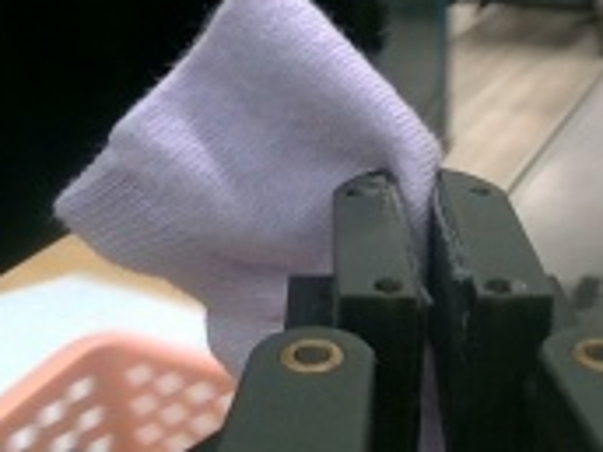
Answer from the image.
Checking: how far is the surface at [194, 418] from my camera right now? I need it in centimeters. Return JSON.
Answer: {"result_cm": 31.0}
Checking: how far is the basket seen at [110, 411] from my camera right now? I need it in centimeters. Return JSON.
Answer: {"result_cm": 32.5}
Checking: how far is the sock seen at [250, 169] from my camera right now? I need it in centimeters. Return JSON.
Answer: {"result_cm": 11.9}
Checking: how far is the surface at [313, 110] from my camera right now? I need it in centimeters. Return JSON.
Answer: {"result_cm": 11.1}
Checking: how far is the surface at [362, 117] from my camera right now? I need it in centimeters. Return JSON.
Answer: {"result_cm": 10.9}
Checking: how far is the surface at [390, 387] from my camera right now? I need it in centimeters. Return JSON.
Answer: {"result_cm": 8.2}
